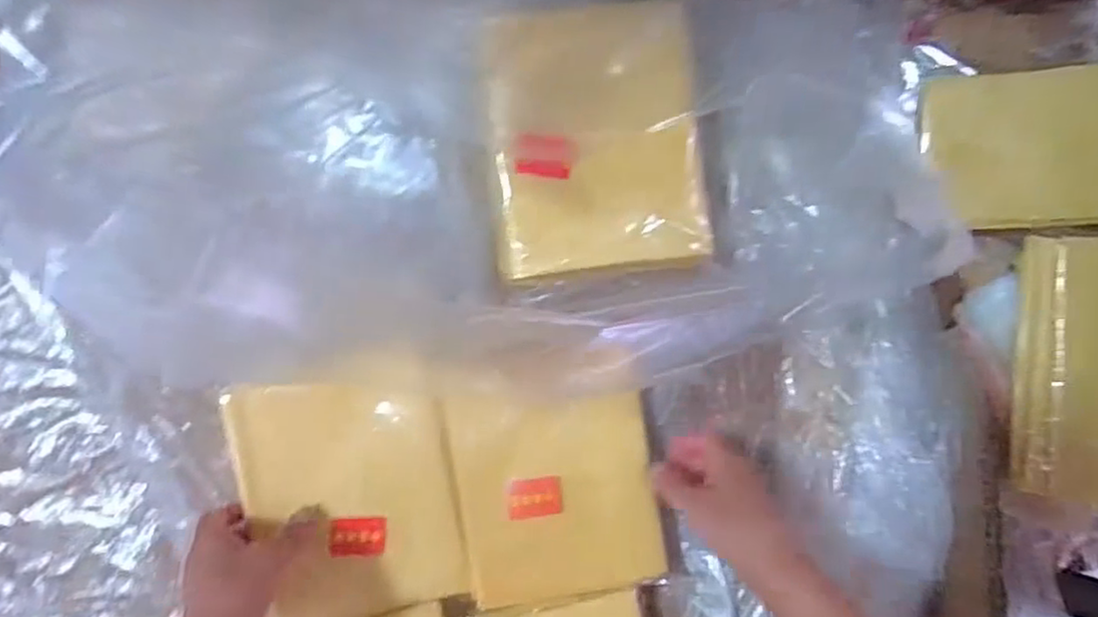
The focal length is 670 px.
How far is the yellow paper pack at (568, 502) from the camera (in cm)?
53.0
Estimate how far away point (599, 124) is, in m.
0.468
